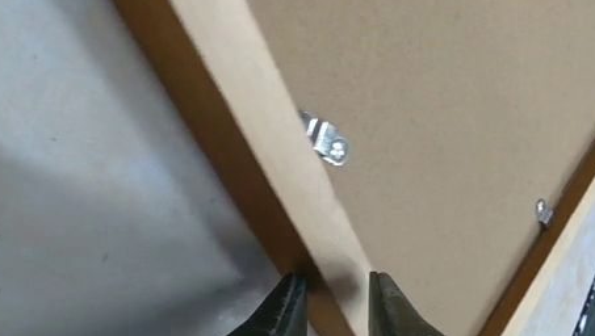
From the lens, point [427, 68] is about eighteen centimetres away.
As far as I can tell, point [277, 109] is twelve centimetres from the camera.
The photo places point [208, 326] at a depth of fourteen centimetres.
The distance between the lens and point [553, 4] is twenty-four centimetres.
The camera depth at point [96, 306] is twelve centimetres.
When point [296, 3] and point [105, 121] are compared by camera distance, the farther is point [296, 3].
